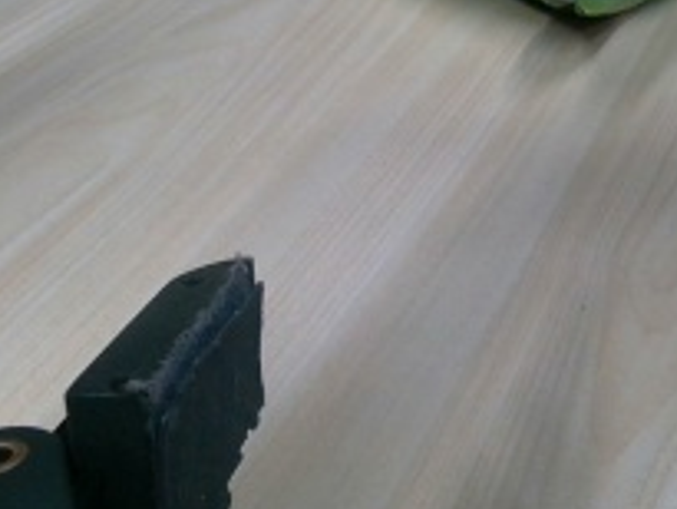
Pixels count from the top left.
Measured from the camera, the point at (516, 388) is 7 in away.
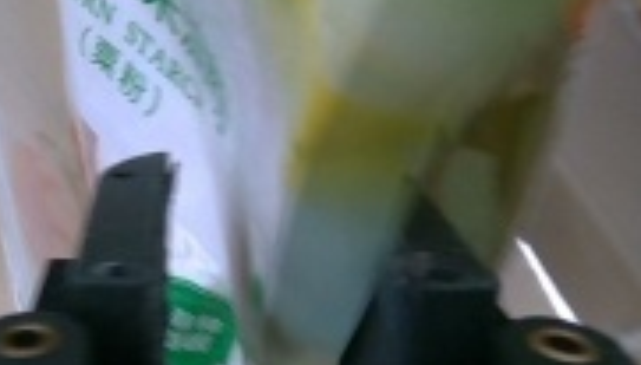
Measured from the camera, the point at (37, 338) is 3 in away.
